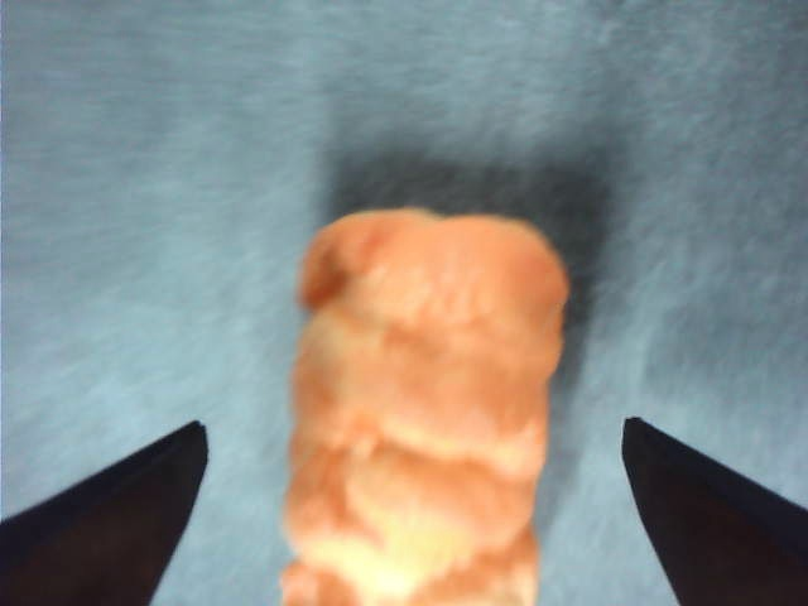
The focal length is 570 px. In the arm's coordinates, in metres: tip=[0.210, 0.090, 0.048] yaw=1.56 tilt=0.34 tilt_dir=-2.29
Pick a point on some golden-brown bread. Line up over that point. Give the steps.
Golden-brown bread: pixel (422, 417)
Going straight down, the gripper lands at: (418, 437)
Gap right in the picture ≈ 0.005 m
Gap up in the picture ≈ 0.011 m
Picture right, in the arm's axes = (cos(yaw), sin(yaw)) = (cos(1.56), sin(1.56)) = (0.011, 1.000)
Picture up, in the arm's axes = (-sin(yaw), cos(yaw)) = (-1.000, 0.011)
Move = gap right × picture right + gap up × picture up = 0.005 × (0.011, 1.000) + 0.011 × (-1.000, 0.011) = (-0.011, 0.005) m
Target = tip + move = (0.210, 0.090) + (-0.011, 0.005) = (0.199, 0.095) m
Distance to move = √((-0.011)² + 0.005²) = 0.012 m
Lined up to begin with (within 0.02 m)? 0.012 < 0.02, so yes
